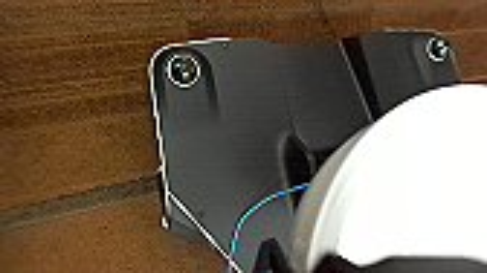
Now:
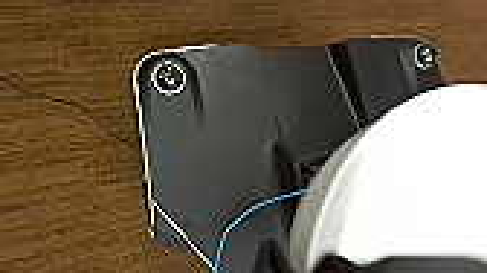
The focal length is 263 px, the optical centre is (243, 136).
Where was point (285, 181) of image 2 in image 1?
[299, 172]
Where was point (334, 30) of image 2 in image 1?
[346, 24]
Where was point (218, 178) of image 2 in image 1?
[232, 169]
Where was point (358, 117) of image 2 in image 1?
[369, 108]
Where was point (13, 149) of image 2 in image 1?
[30, 142]
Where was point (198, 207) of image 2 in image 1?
[213, 197]
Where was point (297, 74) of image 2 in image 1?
[309, 67]
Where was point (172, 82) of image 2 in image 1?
[186, 74]
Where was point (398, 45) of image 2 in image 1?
[411, 39]
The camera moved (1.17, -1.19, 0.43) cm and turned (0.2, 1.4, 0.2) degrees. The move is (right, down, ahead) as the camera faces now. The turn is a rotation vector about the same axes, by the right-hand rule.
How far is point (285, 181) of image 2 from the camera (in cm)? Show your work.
Same point in image 1: (299, 172)
Lens distortion: small
With the camera's turn undone = (299, 172) rotated by (-0.2, -1.4, -0.2) degrees = (292, 173)
Shift in y = 173 - 181 = -8 px, too small to triangulate
Depth ~ 42.3 cm
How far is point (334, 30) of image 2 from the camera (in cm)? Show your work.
Same point in image 1: (346, 24)
Lens distortion: small
With the camera's turn undone = (346, 24) rotated by (-0.2, -1.4, -0.2) degrees = (338, 26)
Shift in x = 338 - 334 = 4 px, too small to triangulate
Depth ~ 67.0 cm
